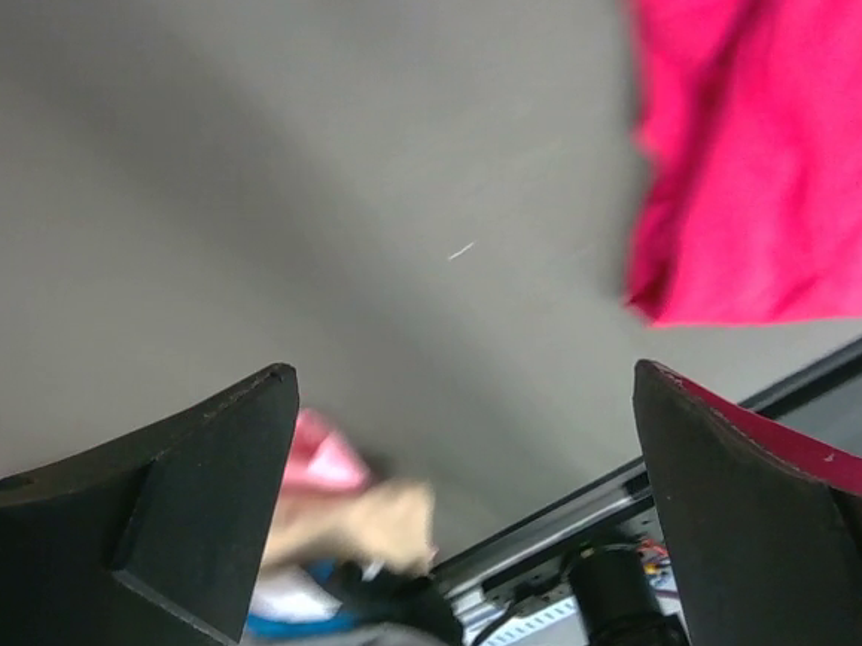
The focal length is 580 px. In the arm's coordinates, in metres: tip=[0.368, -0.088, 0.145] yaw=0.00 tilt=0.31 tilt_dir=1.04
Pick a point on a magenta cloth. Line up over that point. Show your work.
Magenta cloth: pixel (783, 54)
Where the gripper would land: (418, 177)
Gap right in the picture ≈ 0.143 m
Gap up in the picture ≈ 0.050 m
Picture right, in the arm's axes = (cos(yaw), sin(yaw)) = (cos(0.00), sin(0.00)) = (1.000, 0.000)
Picture up, in the arm's axes = (-sin(yaw), cos(yaw)) = (0.000, 1.000)
Move = gap right · picture right + gap up · picture up = 0.143 · (1.000, 0.000) + 0.050 · (0.000, 1.000) = (0.143, 0.050) m
New position = tip + move = (0.368, -0.088) + (0.143, 0.050) = (0.511, -0.038) m
Length of the move = √(0.143² + 0.050²) = 0.151 m
Lined up before the move (within 0.02 m)? 0.151 ≥ 0.02, so no
